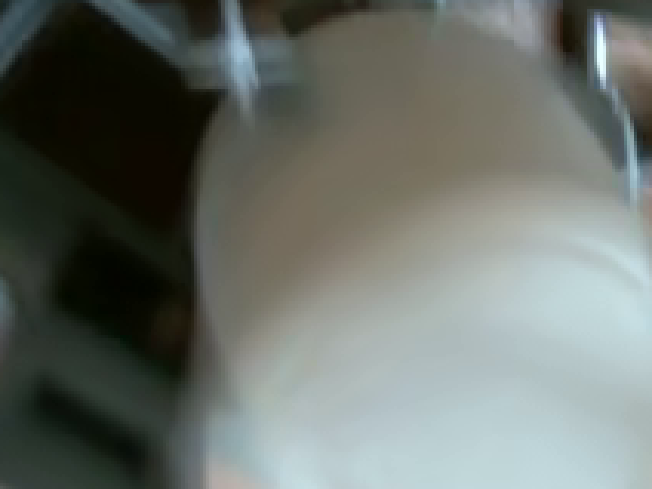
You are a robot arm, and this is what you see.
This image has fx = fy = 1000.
What is the distance between the camera and the point at (441, 204) (millimeters)? Roughly is fine. Spell it out.
Answer:
One hundred thirty-eight millimetres
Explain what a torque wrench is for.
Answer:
A torque wrench is used to tighten a nut or bolt to a set amount of turning force.
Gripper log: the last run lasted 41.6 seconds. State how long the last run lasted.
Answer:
41.6 seconds
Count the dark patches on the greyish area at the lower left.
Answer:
There appear to be two dark patches.
Which one is farther, camera-wise: the spot @ (438, 345) or the point at (345, 75)?
Answer:
The point at (345, 75)
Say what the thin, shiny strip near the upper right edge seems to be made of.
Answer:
Possibly metal or shiny plastic
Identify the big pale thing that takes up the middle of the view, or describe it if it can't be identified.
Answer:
It is a smooth, rounded, off-white object that is too blurred to identify.
